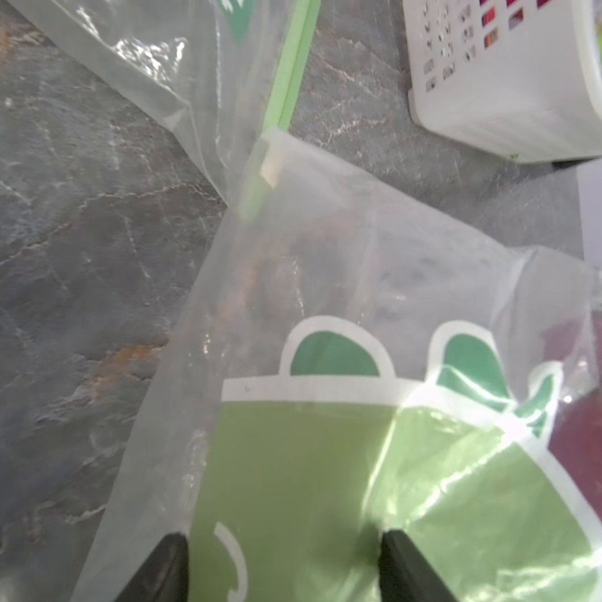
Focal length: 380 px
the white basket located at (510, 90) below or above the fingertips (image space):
above
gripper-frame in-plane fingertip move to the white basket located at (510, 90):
5 inches right, 4 inches up
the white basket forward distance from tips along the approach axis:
7 inches
